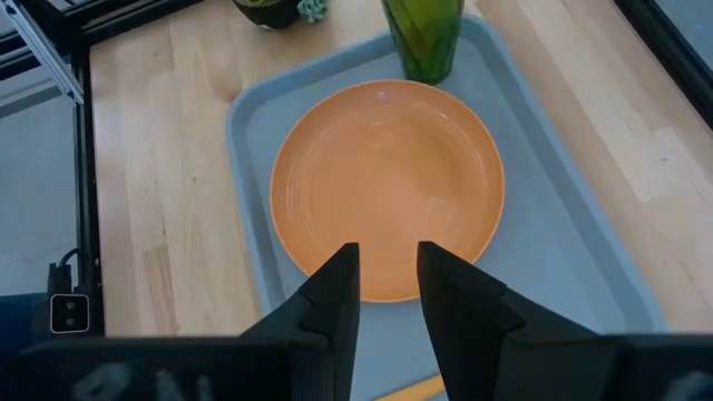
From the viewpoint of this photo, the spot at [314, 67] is 0.466 m away.
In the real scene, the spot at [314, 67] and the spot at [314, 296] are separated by 0.442 m, point to point.
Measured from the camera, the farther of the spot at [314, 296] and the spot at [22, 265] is the spot at [22, 265].
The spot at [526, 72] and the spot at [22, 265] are 0.683 m apart.
